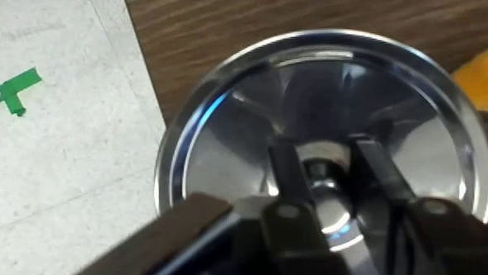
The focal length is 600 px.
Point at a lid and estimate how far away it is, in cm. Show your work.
Pixel: (317, 87)
Edge pixels: (174, 118), (481, 127)
Size in pixels = sqrt((481 - 174)^2 + (127 - 118)^2) = 307 px
Actual size ≈ 9.1 cm
Depth = focal length * actual size / size in pixels = 600 * 9.1 / 307 = 17.8 cm
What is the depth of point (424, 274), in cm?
11.0
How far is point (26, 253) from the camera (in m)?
1.002
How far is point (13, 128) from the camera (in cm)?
96.2
